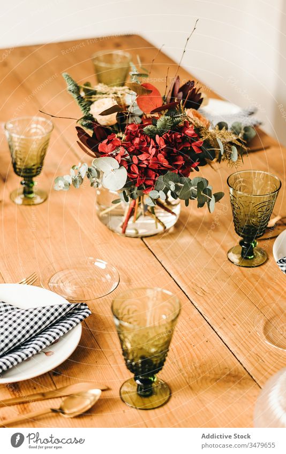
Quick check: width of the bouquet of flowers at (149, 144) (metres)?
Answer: 0.264
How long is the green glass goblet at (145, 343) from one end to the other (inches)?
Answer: 6.4
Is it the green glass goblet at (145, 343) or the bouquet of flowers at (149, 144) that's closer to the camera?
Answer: green glass goblet
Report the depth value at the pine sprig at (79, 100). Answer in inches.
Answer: 55.7
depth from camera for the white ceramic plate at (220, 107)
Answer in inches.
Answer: 68.6
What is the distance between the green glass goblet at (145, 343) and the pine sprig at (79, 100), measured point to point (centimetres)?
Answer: 52.7
